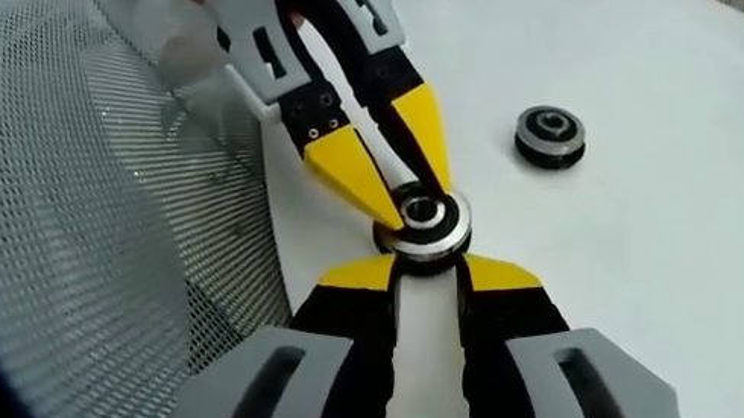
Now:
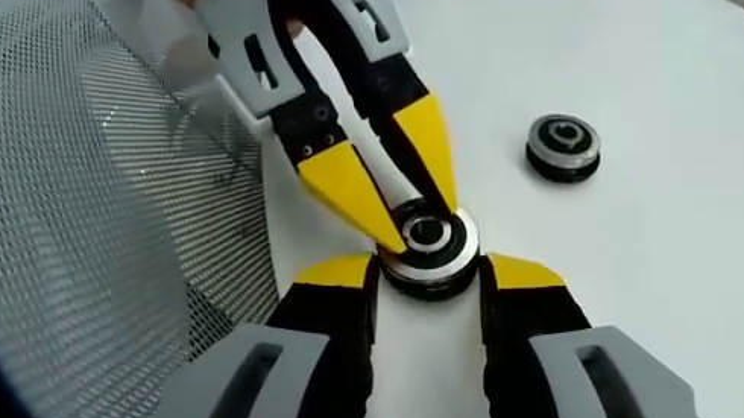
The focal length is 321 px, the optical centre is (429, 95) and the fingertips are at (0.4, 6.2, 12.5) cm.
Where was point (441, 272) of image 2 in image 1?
[434, 248]
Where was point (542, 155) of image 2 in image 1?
[530, 143]
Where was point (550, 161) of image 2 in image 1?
[537, 149]
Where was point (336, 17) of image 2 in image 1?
[338, 12]
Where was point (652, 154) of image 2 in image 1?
[635, 144]
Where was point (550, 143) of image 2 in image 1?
[537, 132]
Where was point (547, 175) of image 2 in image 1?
[534, 162]
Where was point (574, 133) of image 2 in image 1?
[560, 122]
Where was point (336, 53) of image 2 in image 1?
[337, 46]
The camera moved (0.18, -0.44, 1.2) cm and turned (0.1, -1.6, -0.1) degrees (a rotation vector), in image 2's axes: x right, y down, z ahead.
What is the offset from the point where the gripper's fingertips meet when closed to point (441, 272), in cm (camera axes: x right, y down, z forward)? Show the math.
Same point in image 1: (434, 248)
Lens distortion: too large to triangulate
Depth: about 10.6 cm
Right of the camera: about 0.4 cm
Down from the camera: about 6.5 cm
From the fingertips = (right, down, depth) - fingertips = (0.4, 6.5, 10.6) - (0.4, 6.2, 12.5) = (0.0, 0.3, -1.9) cm
If I closed now, would that point be between the fingertips? yes
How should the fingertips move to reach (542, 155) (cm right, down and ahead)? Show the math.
Same point in image 1: (530, 143)
Lens distortion: too large to triangulate
Depth: about 15.8 cm
Right of the camera: about 5.9 cm
Down from the camera: about 3.1 cm
From the fingertips = (right, down, depth) - fingertips = (5.9, 3.1, 15.8) - (0.4, 6.2, 12.5) = (5.5, -3.1, 3.3) cm
If I closed now, would that point be between the fingertips? no
